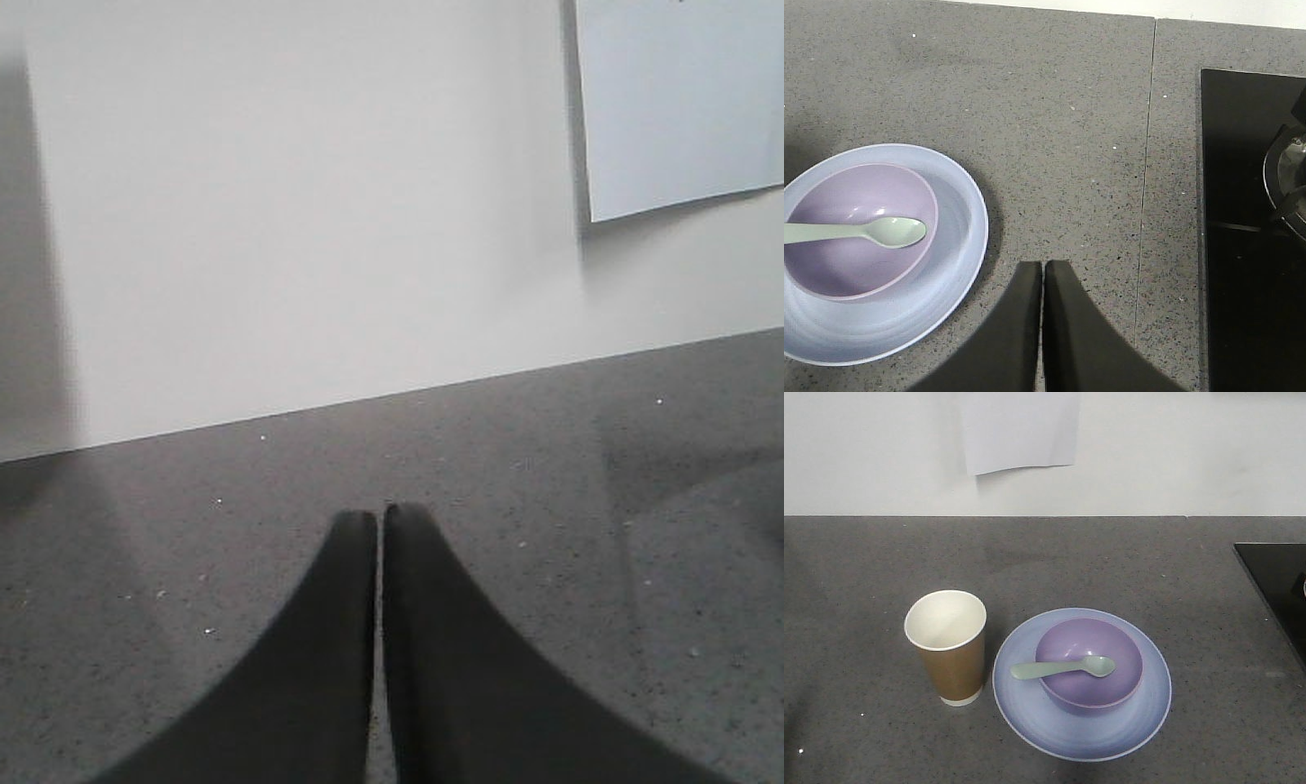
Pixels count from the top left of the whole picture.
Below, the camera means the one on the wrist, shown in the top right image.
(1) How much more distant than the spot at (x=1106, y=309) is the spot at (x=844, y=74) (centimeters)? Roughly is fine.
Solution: 19
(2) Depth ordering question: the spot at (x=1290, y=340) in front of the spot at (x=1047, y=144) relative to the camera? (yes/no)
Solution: Yes
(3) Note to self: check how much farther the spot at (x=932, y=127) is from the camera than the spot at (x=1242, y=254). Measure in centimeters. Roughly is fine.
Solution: 11
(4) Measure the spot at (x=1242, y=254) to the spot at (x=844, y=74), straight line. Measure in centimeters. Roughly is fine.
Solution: 52
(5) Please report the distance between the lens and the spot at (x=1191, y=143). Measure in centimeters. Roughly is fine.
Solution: 49
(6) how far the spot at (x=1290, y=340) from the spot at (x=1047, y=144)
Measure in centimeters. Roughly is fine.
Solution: 29
